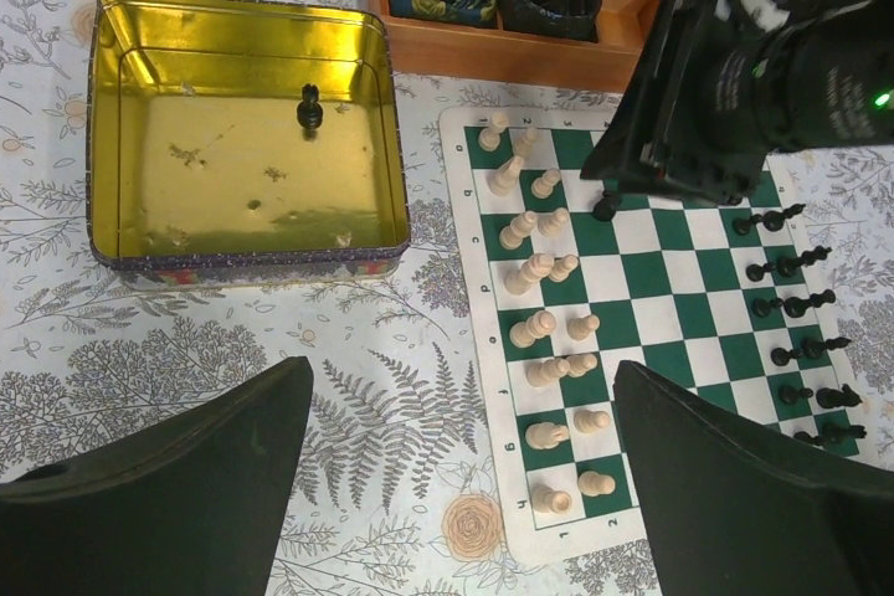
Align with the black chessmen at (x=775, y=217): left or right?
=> right
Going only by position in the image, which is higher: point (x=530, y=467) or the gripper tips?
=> the gripper tips
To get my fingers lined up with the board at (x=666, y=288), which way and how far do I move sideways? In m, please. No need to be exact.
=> 0.16 metres to the right
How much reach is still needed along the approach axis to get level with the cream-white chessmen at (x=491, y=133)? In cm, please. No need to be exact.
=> about 28 centimetres
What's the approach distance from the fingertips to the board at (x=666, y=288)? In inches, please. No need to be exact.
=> about 8 inches
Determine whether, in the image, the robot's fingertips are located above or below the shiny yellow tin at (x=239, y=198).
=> below
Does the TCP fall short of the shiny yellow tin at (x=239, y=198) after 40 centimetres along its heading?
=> nope
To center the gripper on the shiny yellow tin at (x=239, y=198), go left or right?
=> left
